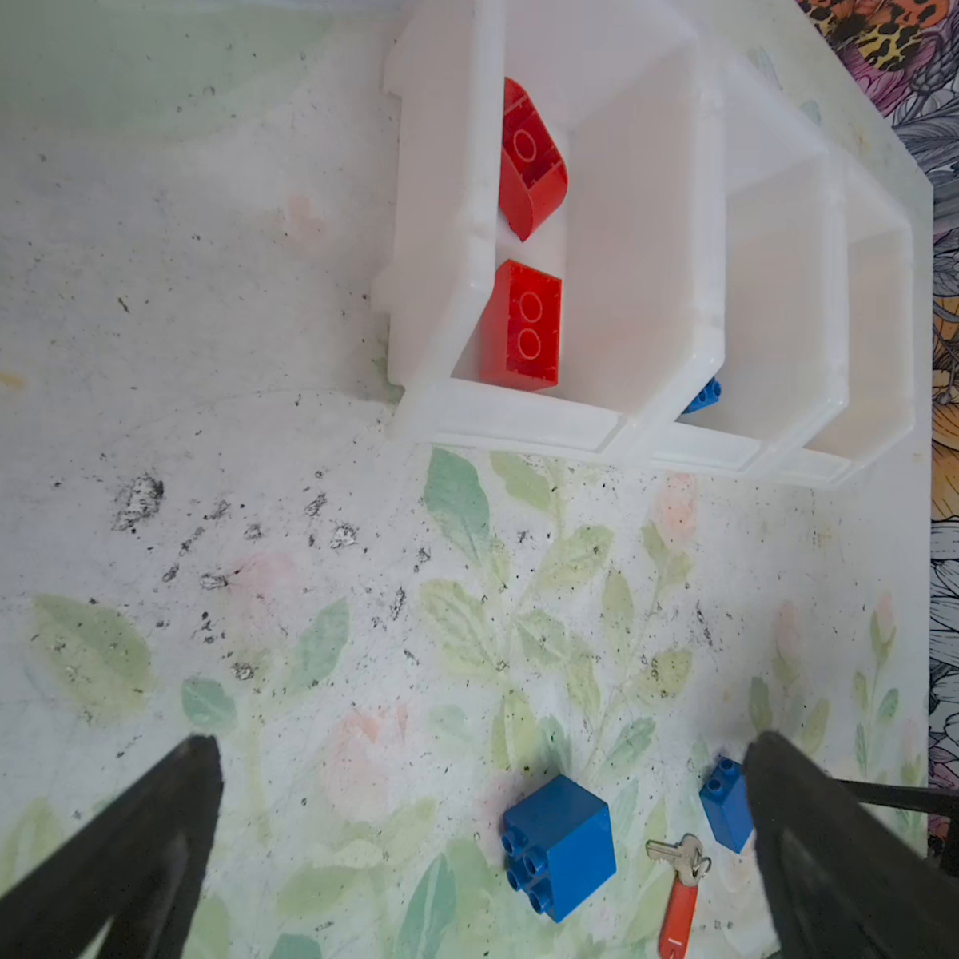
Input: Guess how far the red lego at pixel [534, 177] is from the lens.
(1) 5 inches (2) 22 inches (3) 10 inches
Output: (3)
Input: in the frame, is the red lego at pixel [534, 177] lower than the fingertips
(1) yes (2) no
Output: (2)
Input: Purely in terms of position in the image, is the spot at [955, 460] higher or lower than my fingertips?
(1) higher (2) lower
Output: (1)
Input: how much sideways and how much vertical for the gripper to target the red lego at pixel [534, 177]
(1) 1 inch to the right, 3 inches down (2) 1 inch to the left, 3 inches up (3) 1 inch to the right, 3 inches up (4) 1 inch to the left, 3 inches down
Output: (3)
